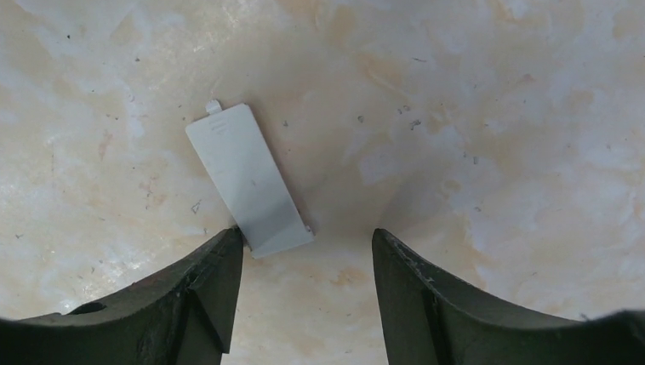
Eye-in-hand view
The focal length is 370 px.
[request] In the actual world, the spot at 210,330 is how far from the spot at 620,103, in cm? No need to be exact.
[reply] 15 cm
[request] Is the spot at 495,219 more than 30 cm from where the picture was taken?
[reply] No
[request] Could you tell me how far apart the spot at 495,219 and the spot at 16,89 really are, in cm? No need to be exact.
[reply] 18 cm
